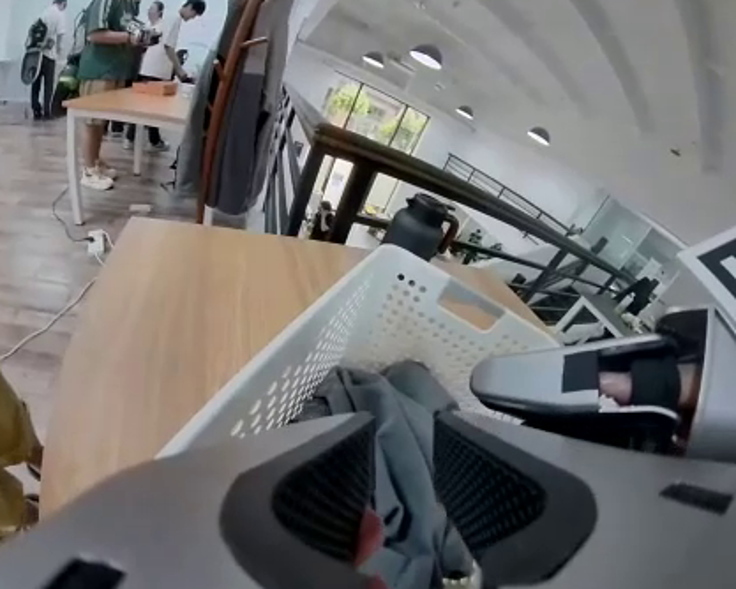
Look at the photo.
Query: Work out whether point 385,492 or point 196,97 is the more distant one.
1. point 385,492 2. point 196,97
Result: 2
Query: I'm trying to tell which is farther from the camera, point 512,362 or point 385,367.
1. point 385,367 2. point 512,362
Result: 1
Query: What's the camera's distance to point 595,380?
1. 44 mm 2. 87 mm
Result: 2
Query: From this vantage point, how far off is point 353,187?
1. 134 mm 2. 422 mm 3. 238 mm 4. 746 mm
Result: 4
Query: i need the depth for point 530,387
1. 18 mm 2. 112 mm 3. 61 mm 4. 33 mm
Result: 2
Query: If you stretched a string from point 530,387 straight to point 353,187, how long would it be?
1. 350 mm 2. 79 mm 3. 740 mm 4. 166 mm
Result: 3
